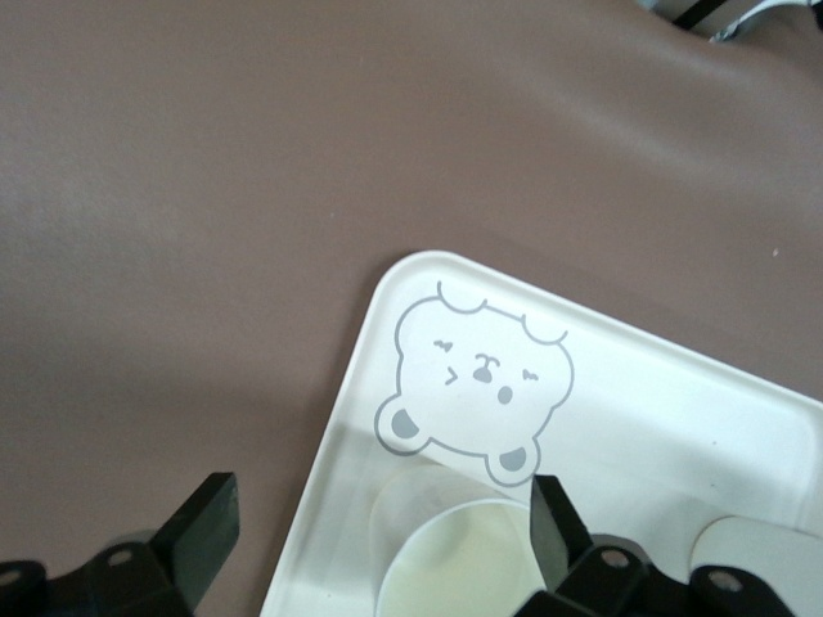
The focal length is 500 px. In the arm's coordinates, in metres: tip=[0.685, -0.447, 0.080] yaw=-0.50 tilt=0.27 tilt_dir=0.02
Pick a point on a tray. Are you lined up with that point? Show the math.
Tray: at (484, 375)
Spot straight below the gripper: (355, 449)
Error right in the image: about 0.067 m
Error up in the image: about 0.033 m
Image right, in the arm's axes = (cos(yaw), sin(yaw)) = (cos(-0.50), sin(-0.50)) = (0.878, -0.479)
Image up, in the arm's axes = (-sin(yaw), cos(yaw)) = (0.479, 0.878)
Move = error right * image right + error up * image up = 0.067 * (0.878, -0.479) + 0.033 * (0.479, 0.878) = (0.075, -0.003) m
Target = tip + move = (0.685, -0.447) + (0.075, -0.003) = (0.760, -0.450) m
Distance to move = sqrt(0.075^2 + (-0.003)^2) = 0.075 m
Lined up (within 0.02 m)? 0.075 >= 0.02, so no
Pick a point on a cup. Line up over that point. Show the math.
Cup: at (450, 546)
Spot straight below the gripper: (355, 449)
Error right in the image: about 0.047 m
Error up in the image: about -0.052 m
Image right, in the arm's axes = (cos(yaw), sin(yaw)) = (cos(-0.50), sin(-0.50)) = (0.878, -0.479)
Image up, in the arm's axes = (-sin(yaw), cos(yaw)) = (0.479, 0.878)
Move = error right * image right + error up * image up = 0.047 * (0.878, -0.479) + (-0.052) * (0.479, 0.878) = (0.016, -0.068) m
Target = tip + move = (0.685, -0.447) + (0.016, -0.068) = (0.701, -0.515) m
Distance to move = sqrt(0.016^2 + (-0.068)^2) = 0.070 m
Already lined up (within 0.02 m)? 0.070 >= 0.02, so no
